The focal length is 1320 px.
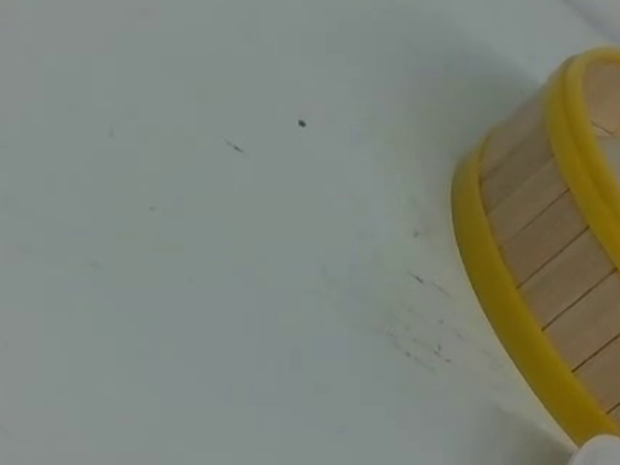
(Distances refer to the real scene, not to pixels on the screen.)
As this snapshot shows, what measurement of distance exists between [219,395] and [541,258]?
0.527ft

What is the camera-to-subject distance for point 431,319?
1.410 ft

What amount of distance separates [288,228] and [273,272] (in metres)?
0.026

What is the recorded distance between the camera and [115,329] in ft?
1.056

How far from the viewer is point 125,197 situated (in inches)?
14.20

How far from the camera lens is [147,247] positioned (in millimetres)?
353

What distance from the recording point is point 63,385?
0.297 metres

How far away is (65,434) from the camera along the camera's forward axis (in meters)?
0.288

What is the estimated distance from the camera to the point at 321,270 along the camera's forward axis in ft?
1.323

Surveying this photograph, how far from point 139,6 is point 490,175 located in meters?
0.140

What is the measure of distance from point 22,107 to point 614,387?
216 millimetres

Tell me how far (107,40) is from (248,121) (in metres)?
0.054

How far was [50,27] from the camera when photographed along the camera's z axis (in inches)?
15.50

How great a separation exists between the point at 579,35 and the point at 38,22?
0.434 metres

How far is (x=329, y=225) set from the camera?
0.425 meters

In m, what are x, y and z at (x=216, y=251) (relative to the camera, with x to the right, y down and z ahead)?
(-0.026, 0.005, 0.372)

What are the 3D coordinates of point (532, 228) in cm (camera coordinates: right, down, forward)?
(7.7, -0.2, 45.5)

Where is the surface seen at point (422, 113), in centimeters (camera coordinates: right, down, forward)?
(4.6, -4.8, 53.4)
